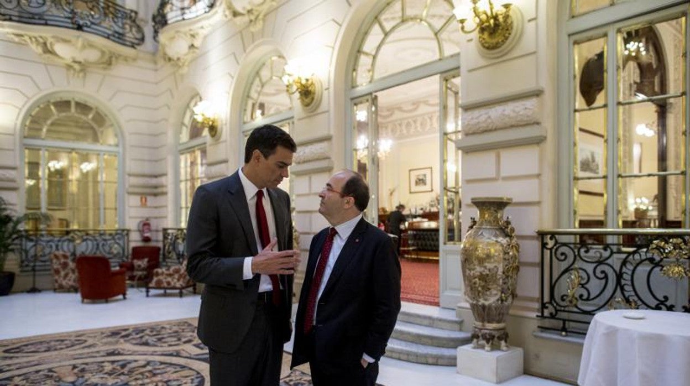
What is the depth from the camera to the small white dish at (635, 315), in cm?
283.4
